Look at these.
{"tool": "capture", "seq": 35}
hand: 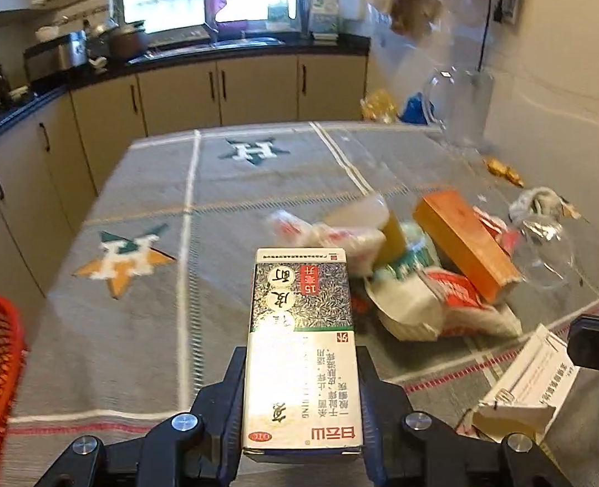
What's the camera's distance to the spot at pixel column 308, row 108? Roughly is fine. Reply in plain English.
Looks like 156 cm.
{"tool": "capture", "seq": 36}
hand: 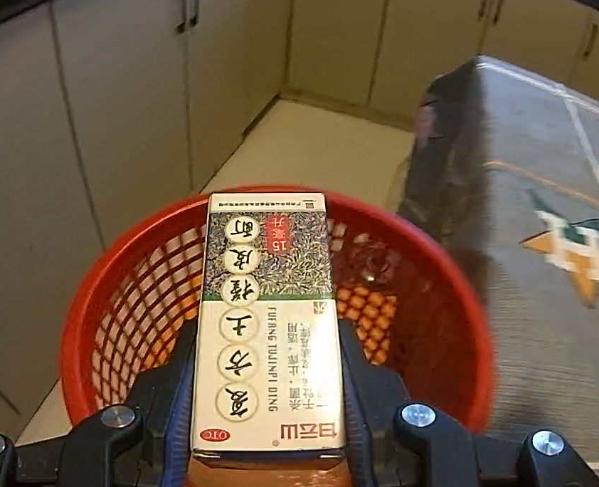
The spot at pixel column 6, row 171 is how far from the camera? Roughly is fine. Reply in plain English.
About 54 cm.
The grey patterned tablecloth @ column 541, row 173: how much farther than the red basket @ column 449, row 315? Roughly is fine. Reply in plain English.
Looks like 11 cm.
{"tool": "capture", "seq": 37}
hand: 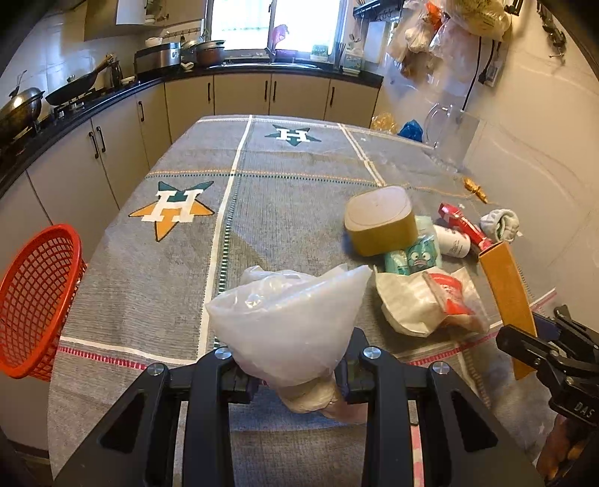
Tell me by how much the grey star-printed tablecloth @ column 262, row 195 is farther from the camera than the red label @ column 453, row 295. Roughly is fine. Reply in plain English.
Something like 11 cm.
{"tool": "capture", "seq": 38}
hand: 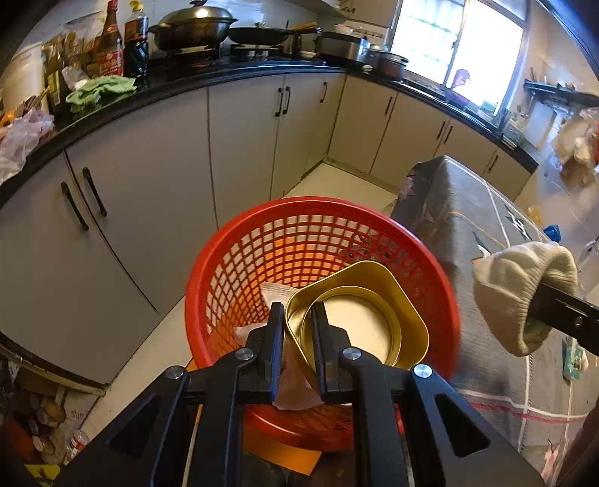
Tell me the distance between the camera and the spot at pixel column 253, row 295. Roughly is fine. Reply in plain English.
Roughly 22 cm from the viewpoint.
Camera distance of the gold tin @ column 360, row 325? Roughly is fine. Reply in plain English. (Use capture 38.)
About 12 cm from the camera.
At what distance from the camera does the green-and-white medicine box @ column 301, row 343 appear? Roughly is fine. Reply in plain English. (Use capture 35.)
About 10 cm.
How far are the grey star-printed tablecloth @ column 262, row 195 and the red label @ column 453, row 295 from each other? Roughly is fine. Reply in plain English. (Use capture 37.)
My estimate is 22 cm.
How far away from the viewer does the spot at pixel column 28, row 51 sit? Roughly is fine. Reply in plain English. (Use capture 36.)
The depth is 49 cm.
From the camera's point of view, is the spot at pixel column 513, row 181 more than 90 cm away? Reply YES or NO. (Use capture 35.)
NO.
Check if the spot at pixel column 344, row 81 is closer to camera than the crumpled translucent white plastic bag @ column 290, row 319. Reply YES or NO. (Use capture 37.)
NO.
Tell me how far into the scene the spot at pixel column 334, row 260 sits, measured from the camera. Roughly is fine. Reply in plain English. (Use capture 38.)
Somewhere near 25 cm.
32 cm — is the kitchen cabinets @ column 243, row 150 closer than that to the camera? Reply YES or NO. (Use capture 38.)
NO.
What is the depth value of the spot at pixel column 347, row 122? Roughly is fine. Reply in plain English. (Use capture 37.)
It's about 137 cm away.
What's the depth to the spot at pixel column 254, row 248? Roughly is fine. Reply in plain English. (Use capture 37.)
Around 20 cm.
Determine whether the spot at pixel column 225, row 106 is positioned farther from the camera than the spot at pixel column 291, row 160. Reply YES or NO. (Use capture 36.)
NO.
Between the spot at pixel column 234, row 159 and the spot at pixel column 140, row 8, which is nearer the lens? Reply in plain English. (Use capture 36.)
It's the spot at pixel column 140, row 8.
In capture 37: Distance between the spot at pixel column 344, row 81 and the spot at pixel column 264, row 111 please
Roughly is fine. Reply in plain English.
~56 cm
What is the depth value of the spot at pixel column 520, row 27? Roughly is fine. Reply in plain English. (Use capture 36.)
Estimated at 125 cm.
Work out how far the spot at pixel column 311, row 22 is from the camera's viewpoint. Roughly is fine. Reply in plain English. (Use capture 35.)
The spot at pixel column 311, row 22 sits about 166 cm away.
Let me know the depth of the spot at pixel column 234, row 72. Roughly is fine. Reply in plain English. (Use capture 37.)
Roughly 107 cm.
